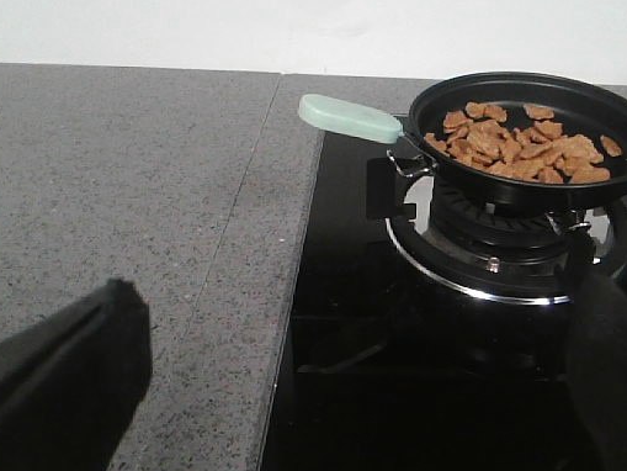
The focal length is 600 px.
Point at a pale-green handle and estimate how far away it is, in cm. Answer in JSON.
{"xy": [329, 114], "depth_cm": 34.5}
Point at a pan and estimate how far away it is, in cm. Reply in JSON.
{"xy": [591, 111], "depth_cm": 44.6}
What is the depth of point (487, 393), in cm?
33.0
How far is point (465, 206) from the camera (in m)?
0.41
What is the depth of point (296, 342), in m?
0.36
